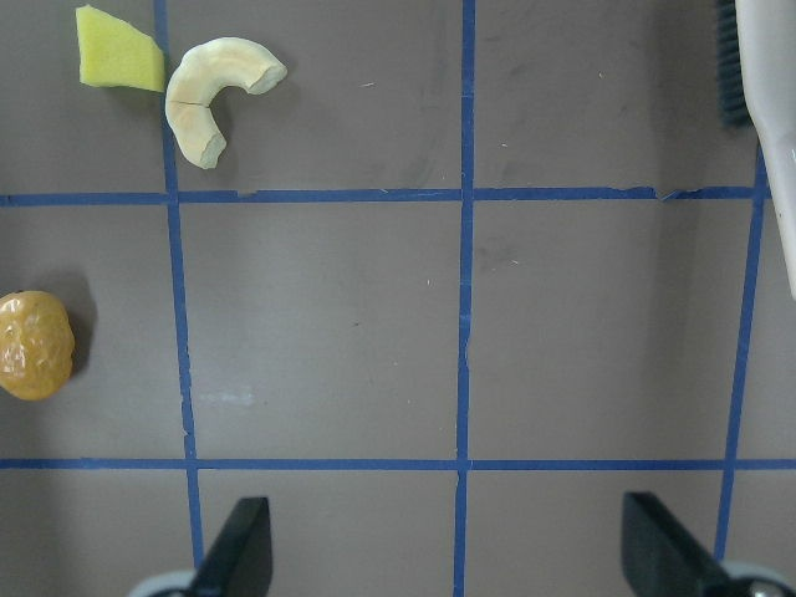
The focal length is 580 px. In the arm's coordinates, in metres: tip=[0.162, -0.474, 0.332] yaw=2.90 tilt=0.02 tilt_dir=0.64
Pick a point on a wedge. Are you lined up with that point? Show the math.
Wedge: pixel (118, 51)
Spot straight below the gripper: (423, 320)
Offset right in the image ≈ -0.229 m
Offset up in the image ≈ 0.218 m
Image right, in the arm's axes = (cos(yaw), sin(yaw)) = (cos(2.90), sin(2.90)) = (-0.971, 0.239)
Image up, in the arm's axes = (-sin(yaw), cos(yaw)) = (-0.239, -0.971)
Move = offset right × image right + offset up × image up = -0.229 × (-0.971, 0.239) + 0.218 × (-0.239, -0.971) = (0.170, -0.266) m
Goal = tip + move = (0.162, -0.474) + (0.170, -0.266) = (0.332, -0.740) m
Length of the move = √(0.170² + (-0.266)²) = 0.316 m
Lined up (within 0.02 m)? 0.316 ≥ 0.02, so no
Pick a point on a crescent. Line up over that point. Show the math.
Crescent: pixel (213, 87)
Spot straight below the gripper: (423, 320)
Offset right in the image ≈ -0.160 m
Offset up in the image ≈ 0.190 m
Image right, in the arm's axes = (cos(yaw), sin(yaw)) = (cos(2.90), sin(2.90)) = (-0.971, 0.239)
Image up, in the arm's axes = (-sin(yaw), cos(yaw)) = (-0.239, -0.971)
Move = offset right × image right + offset up × image up = -0.160 × (-0.971, 0.239) + 0.190 × (-0.239, -0.971) = (0.110, -0.223) m
Goal = tip + move = (0.162, -0.474) + (0.110, -0.223) = (0.272, -0.697) m
Length of the move = √(0.110² + (-0.223)²) = 0.249 m
Lined up before moving (within 0.02 m)? 0.249 ≥ 0.02, so no
